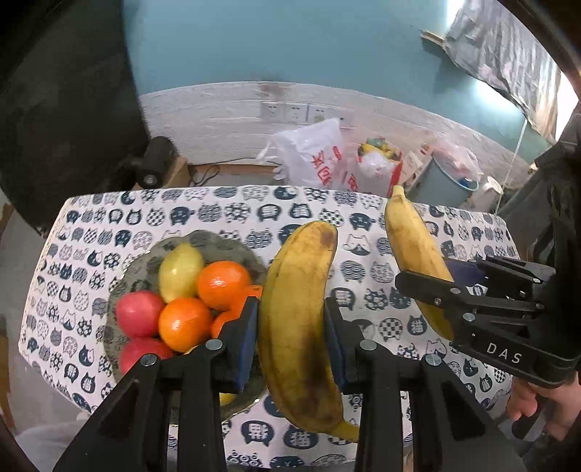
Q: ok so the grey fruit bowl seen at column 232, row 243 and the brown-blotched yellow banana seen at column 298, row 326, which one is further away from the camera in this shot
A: the grey fruit bowl
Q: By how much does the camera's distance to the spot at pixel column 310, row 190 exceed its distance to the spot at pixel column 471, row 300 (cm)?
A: 28 cm
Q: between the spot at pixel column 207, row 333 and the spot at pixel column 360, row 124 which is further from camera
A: the spot at pixel column 360, row 124
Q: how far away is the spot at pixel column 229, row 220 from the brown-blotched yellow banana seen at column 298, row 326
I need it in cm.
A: 27 cm
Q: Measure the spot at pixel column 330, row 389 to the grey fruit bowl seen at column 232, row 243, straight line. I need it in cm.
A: 21 cm
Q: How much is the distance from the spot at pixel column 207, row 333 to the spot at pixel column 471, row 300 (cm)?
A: 24 cm
